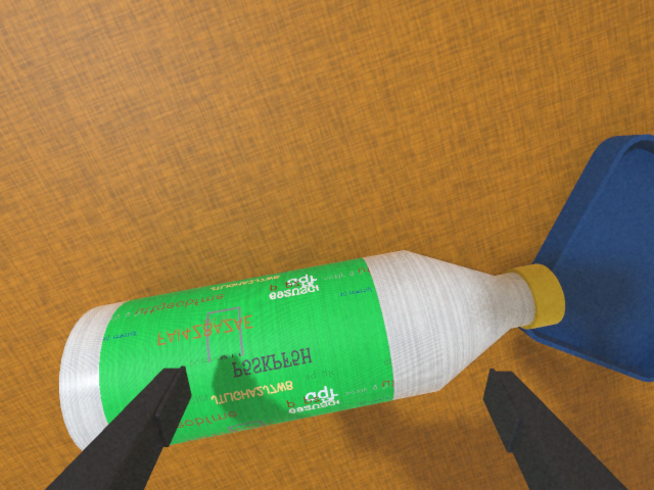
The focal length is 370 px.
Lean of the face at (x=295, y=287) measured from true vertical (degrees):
20
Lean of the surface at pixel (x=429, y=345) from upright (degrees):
80
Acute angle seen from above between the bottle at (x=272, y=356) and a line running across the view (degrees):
9
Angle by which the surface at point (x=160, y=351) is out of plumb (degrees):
50
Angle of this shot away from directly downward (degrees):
15
